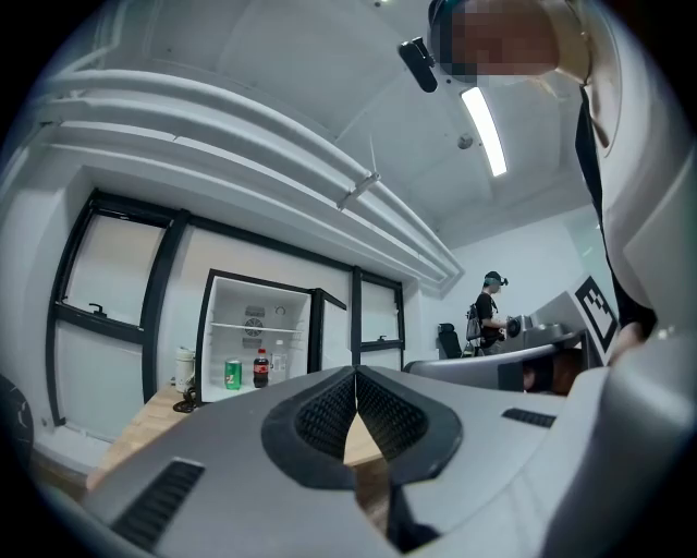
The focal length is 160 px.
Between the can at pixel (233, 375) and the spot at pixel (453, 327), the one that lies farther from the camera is the spot at pixel (453, 327).
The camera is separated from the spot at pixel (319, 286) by 157 centimetres.
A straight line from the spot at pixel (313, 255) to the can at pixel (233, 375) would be 127 centimetres long.
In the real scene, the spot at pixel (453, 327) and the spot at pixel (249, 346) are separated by 282 centimetres, point to point.
